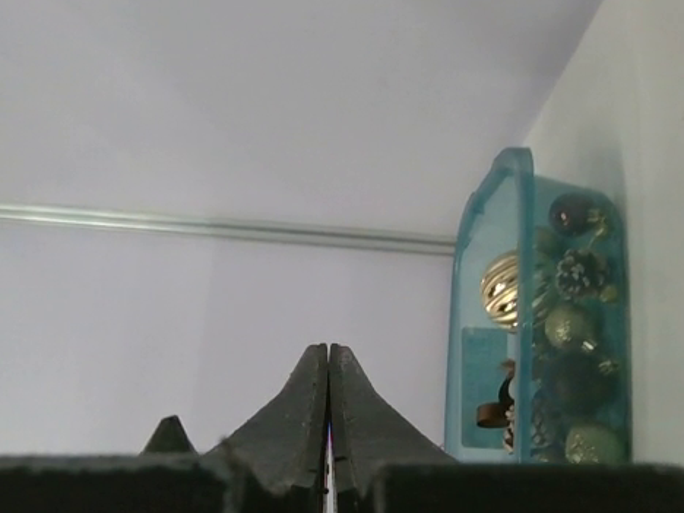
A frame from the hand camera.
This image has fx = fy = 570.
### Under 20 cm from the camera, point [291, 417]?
yes

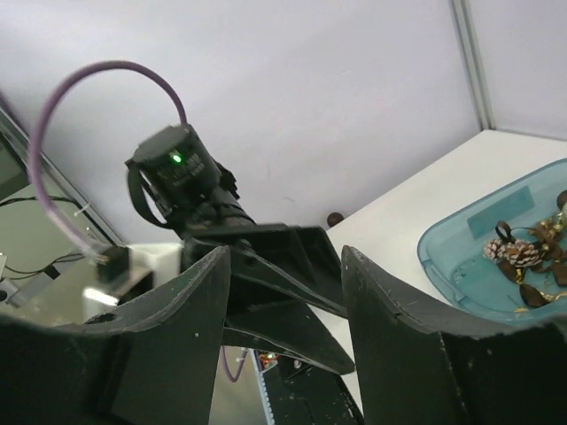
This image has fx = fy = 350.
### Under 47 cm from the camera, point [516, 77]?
no

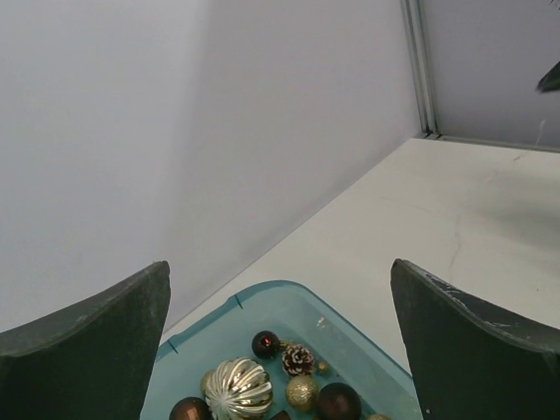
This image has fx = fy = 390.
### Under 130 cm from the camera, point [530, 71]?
yes

